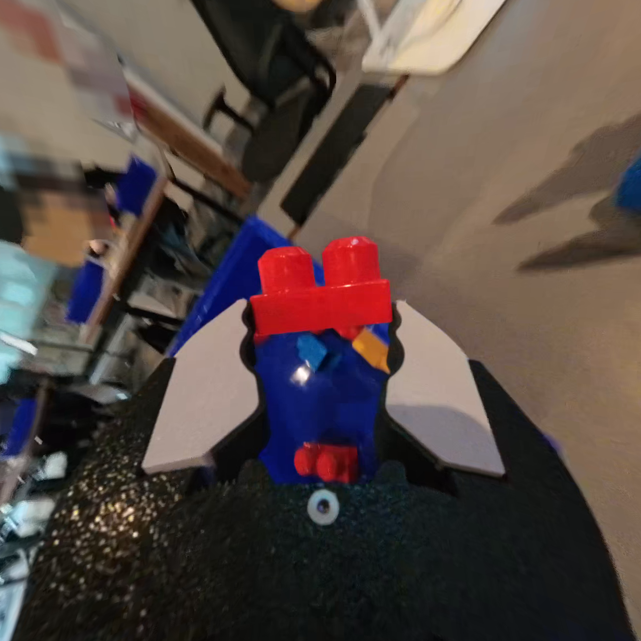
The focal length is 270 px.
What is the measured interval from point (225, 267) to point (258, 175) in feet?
3.913

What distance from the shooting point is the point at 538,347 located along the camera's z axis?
0.220 meters

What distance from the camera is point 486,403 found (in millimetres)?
75

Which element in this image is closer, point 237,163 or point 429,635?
point 429,635

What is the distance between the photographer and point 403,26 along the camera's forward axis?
0.432 m

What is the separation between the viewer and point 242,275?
42.2 cm

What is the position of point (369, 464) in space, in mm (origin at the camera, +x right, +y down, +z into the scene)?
(51, 150, 280)

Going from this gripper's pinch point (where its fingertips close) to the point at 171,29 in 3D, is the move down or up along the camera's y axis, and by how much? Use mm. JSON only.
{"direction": "up", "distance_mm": 2730}

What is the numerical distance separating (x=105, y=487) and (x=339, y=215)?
1.395 ft

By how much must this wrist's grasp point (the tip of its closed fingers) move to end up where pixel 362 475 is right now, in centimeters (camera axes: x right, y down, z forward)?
(4.4, 17.1, 13.8)

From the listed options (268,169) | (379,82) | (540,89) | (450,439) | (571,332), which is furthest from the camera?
(268,169)

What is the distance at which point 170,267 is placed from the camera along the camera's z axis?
6.520 feet

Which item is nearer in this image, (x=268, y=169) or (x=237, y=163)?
(x=268, y=169)

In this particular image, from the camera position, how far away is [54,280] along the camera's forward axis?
337.7 centimetres

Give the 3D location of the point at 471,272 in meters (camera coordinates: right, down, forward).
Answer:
(0.152, -0.048, 0.271)

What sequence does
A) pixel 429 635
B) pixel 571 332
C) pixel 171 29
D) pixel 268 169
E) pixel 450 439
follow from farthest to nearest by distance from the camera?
pixel 171 29, pixel 268 169, pixel 571 332, pixel 450 439, pixel 429 635

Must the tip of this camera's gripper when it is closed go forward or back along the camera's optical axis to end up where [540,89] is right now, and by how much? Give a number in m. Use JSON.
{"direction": "forward", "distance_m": 0.130}

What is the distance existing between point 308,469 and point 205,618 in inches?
10.63

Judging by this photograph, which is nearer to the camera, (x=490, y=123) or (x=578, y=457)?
(x=578, y=457)

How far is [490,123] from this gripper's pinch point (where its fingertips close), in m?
0.323

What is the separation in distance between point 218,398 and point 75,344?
524.1 centimetres

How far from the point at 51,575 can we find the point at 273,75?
1.830 metres

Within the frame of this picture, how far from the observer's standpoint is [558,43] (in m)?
0.275

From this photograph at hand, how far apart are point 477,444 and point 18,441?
3309mm

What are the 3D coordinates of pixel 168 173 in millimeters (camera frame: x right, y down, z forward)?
(-785, -759, 1385)

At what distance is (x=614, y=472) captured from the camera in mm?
177

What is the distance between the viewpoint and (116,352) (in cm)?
386.6
